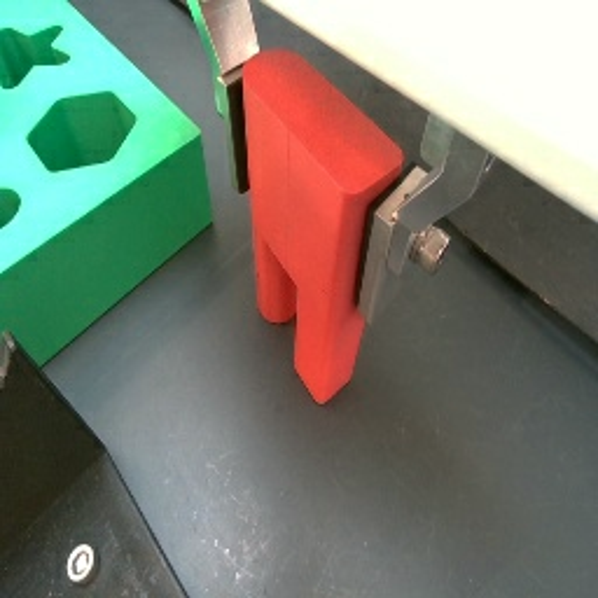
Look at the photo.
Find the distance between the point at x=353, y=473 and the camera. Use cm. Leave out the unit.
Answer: 17
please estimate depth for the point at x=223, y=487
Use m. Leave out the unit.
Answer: 0.16
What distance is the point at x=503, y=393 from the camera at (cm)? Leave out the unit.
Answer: 19
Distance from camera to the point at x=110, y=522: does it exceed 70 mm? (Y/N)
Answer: Y
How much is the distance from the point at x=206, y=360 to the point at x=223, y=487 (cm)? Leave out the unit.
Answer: 5
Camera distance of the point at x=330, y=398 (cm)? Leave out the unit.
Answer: 18
